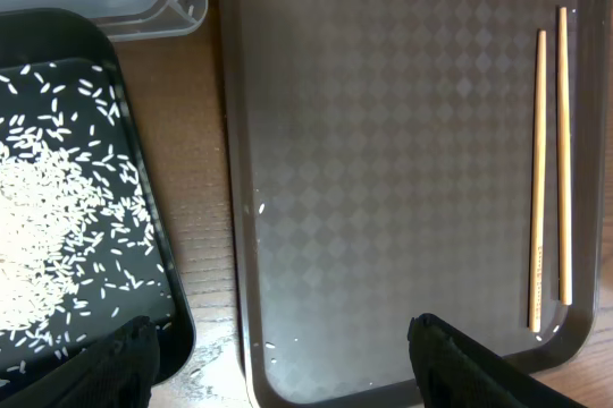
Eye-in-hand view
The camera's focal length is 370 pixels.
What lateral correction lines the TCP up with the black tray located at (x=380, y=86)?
68 millimetres right
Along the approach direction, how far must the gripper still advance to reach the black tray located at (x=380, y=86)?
190 millimetres
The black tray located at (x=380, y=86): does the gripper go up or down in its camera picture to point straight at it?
up
